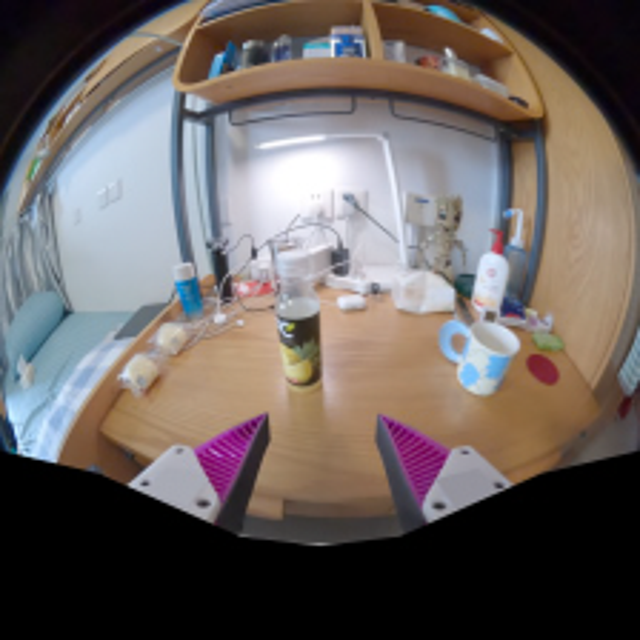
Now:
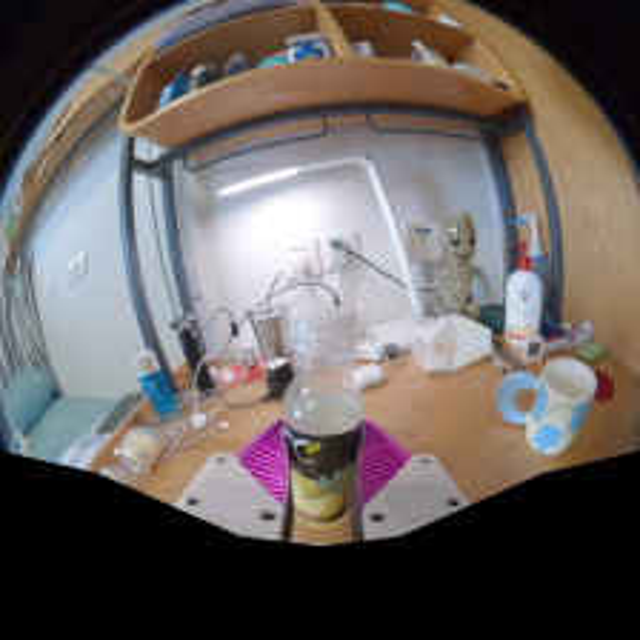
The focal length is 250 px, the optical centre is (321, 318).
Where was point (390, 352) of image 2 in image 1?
[373, 289]
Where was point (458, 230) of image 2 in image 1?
[446, 207]
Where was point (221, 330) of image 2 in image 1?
[243, 252]
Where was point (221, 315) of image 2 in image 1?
[245, 240]
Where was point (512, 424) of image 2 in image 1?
[449, 360]
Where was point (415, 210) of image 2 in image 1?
[420, 183]
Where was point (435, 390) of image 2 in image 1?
[399, 322]
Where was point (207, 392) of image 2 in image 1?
[226, 299]
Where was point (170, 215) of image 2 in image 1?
[210, 156]
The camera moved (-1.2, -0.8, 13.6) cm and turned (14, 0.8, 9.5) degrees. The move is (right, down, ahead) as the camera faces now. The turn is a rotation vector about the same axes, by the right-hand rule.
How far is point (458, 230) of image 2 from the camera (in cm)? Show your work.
In image 1: (446, 207)
Lens distortion: too large to triangulate
Depth ≈ 38.2 cm
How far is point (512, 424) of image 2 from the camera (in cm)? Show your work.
In image 1: (449, 360)
Lens distortion: too large to triangulate
Depth ≈ 21.4 cm
